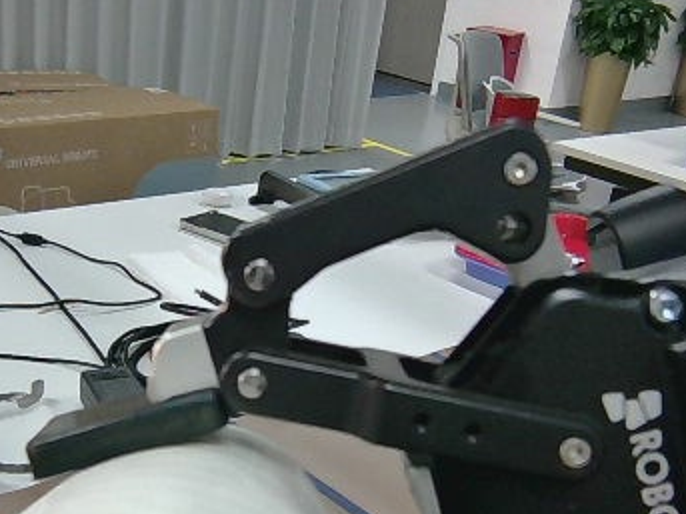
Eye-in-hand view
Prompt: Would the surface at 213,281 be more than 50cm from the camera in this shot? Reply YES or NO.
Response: YES

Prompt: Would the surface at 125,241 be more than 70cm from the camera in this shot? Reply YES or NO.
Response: YES

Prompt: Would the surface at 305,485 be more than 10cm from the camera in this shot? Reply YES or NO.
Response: YES

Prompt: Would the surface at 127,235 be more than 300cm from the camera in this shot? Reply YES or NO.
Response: NO

